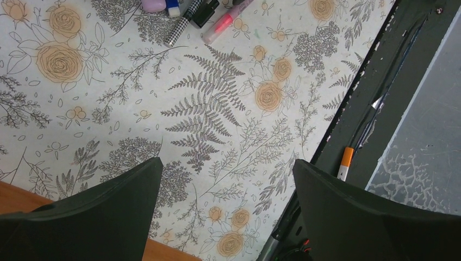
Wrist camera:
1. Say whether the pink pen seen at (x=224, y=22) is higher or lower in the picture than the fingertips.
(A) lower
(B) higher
B
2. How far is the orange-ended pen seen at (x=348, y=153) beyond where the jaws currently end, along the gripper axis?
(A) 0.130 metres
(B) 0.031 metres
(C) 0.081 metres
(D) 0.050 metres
A
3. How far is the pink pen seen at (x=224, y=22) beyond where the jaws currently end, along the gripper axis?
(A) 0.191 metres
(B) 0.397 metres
A
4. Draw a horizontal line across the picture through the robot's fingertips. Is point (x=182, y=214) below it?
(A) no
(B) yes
B
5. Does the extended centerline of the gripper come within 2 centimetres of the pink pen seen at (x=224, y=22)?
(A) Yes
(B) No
A
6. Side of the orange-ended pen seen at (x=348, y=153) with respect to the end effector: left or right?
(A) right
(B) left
A
